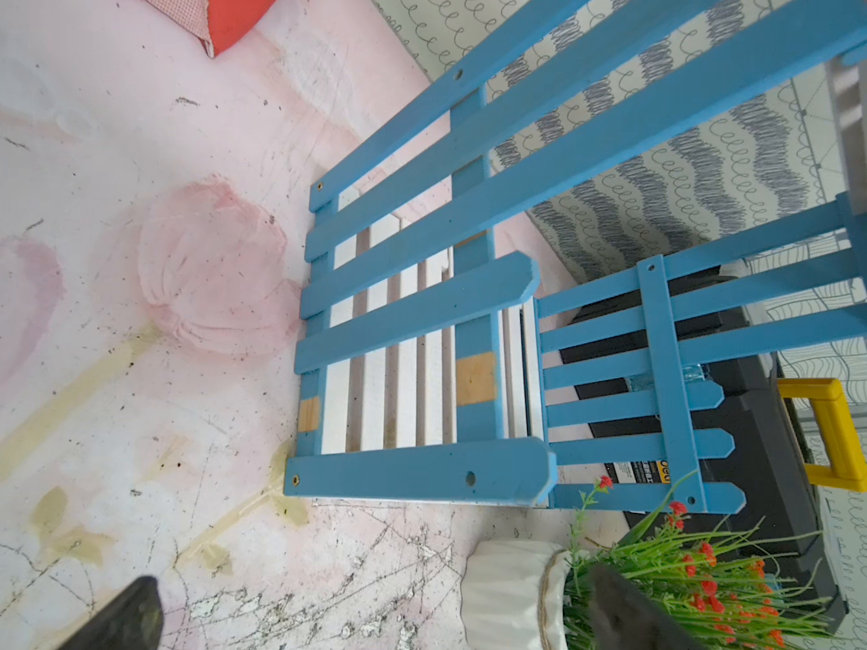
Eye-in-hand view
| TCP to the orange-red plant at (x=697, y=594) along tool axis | 11.6 cm. |
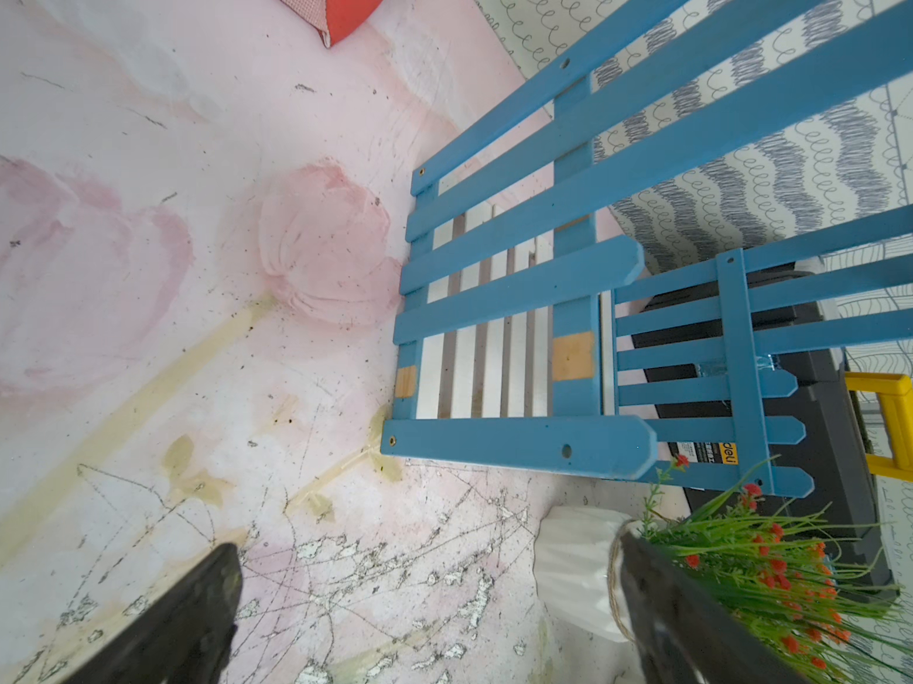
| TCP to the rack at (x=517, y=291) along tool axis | 12.8 cm. |
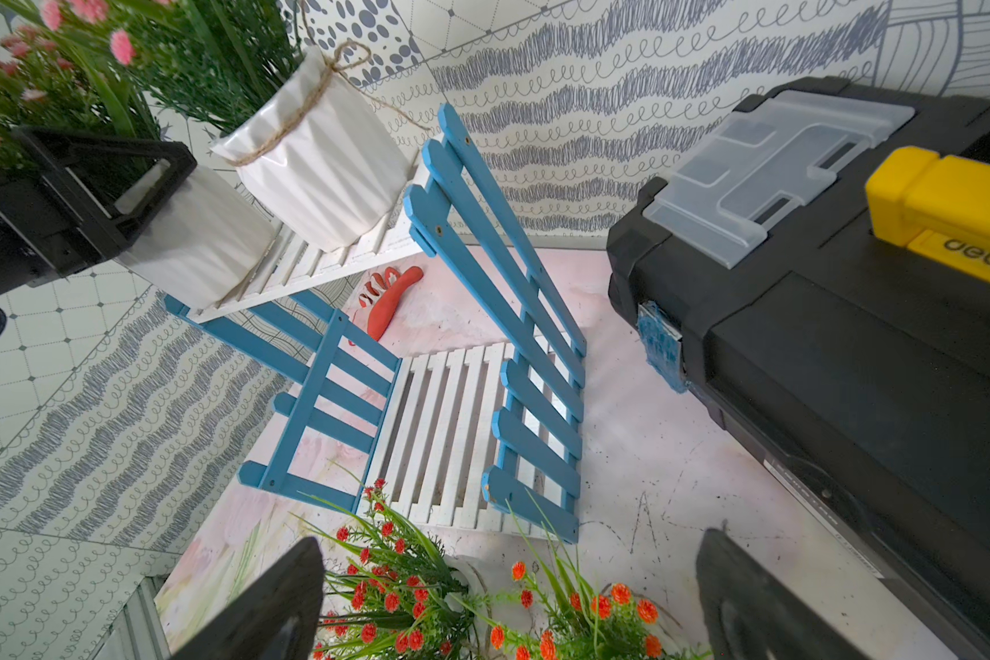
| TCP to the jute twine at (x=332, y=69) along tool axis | 20.1 cm. |
